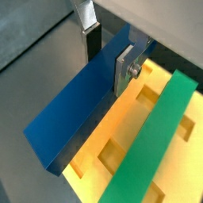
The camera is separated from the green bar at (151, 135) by 0.17 metres.
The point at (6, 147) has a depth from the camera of 0.26 metres.
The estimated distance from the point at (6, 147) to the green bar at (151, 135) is 0.28 metres.
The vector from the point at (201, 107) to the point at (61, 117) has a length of 0.23 metres.
